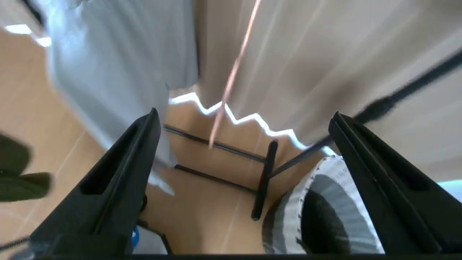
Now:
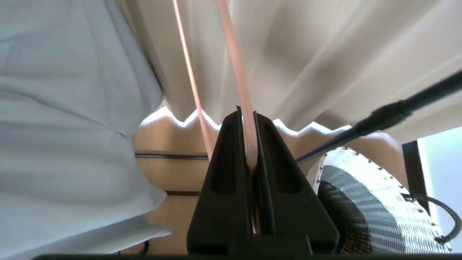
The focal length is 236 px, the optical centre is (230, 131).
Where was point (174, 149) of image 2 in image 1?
[192, 130]
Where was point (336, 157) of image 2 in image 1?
[335, 167]
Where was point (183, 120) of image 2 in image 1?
[207, 108]
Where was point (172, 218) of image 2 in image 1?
[172, 189]
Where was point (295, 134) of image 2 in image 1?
[303, 147]
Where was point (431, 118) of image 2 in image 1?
[434, 165]
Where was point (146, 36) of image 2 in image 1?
[201, 21]
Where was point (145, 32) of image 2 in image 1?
[202, 18]
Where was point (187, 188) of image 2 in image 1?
[193, 167]
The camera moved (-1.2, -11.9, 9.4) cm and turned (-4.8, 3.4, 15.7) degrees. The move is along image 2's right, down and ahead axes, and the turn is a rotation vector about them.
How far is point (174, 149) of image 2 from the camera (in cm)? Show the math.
Same point in image 1: (192, 130)
Lens distortion: small
With the camera's turn undone = (192, 130) rotated by (4.8, -3.4, -15.7) degrees = (176, 123)
Parallax in y = 123 - 149 = -26 px
Pixels from centre = 123 - 131 = -8 px
Depth = (focal length · move down - pixels from centre · move ahead) / parallax = (236 · (-11.9) - (-8) · 9.4) / (-26) = (-2808.4 - (-75.2)) / (-26) = -2733.2 / (-26) = 105.1 cm
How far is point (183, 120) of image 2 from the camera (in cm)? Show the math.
Same point in image 1: (207, 108)
Lens distortion: small
With the camera's turn undone = (207, 108) rotated by (4.8, -3.4, -15.7) degrees = (184, 97)
Parallax in y = 97 - 120 = -23 px
Pixels from centre = 97 - 131 = -34 px
Depth = (focal length · move down - pixels from centre · move ahead) / parallax = (236 · (-11.9) - (-34) · 9.4) / (-23) = (-2808.4 - (-319.6)) / (-23) = -2488.8 / (-23) = 108.2 cm
